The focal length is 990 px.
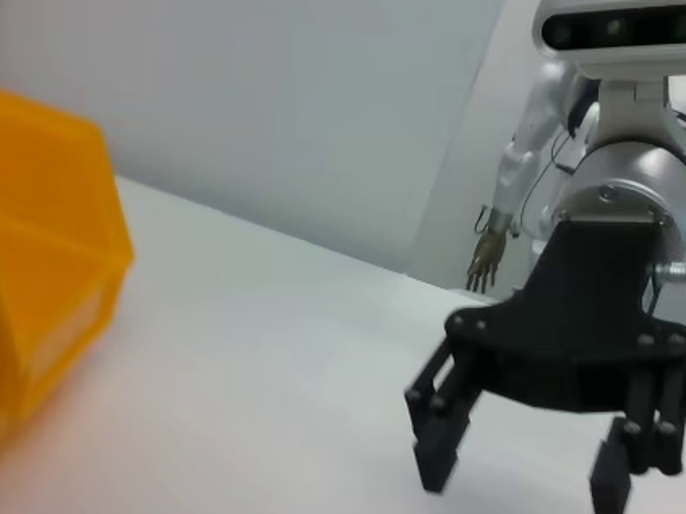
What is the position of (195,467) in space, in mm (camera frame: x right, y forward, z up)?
(-68, 458, -97)

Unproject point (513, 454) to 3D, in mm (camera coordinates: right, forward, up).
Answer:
(97, 575, -113)

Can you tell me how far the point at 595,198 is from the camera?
46.2cm

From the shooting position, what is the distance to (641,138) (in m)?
0.491

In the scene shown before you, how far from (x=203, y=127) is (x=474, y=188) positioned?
181.4 centimetres

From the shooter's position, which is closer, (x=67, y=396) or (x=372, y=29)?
(x=67, y=396)

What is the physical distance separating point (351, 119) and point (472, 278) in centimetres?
173.5

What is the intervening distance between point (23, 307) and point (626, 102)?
31.4cm

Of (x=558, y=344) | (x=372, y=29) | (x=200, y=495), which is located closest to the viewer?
(x=558, y=344)

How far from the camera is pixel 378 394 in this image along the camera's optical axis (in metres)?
0.591

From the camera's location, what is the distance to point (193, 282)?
0.656 metres

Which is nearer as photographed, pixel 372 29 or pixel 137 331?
pixel 137 331

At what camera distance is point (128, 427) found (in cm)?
47.1

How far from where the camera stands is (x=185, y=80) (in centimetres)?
83.4

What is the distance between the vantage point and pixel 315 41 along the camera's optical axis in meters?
0.810

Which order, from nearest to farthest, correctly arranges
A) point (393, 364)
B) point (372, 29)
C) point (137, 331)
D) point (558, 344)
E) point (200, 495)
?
point (558, 344) → point (200, 495) → point (137, 331) → point (393, 364) → point (372, 29)

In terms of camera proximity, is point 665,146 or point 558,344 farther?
point 665,146

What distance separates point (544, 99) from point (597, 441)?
170.4 centimetres

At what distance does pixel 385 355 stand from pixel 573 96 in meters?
1.573

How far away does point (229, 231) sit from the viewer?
2.543 ft

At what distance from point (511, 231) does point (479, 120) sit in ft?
1.088

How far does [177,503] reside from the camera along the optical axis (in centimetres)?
42.9

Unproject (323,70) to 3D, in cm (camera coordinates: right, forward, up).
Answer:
(-1.6, 81.6, 15.6)
